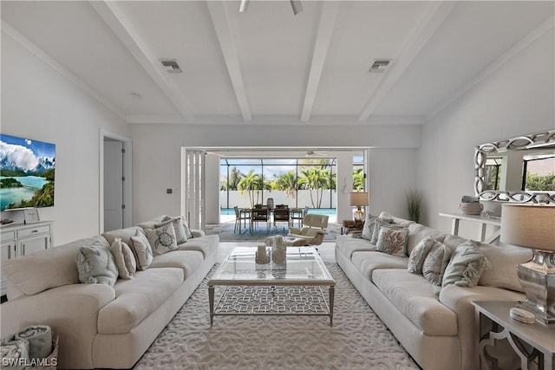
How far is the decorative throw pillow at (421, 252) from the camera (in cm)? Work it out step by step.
Edges: (428, 236), (412, 273)
Real size ≈ 40.8 cm
Size in the image = √((428 − 412)² + (273 − 236)²) = 40 px
Focal length ≈ 300 px
Depth = focal length × real size / size in the image = 300 × 40.8 / 40 = 306.0 cm
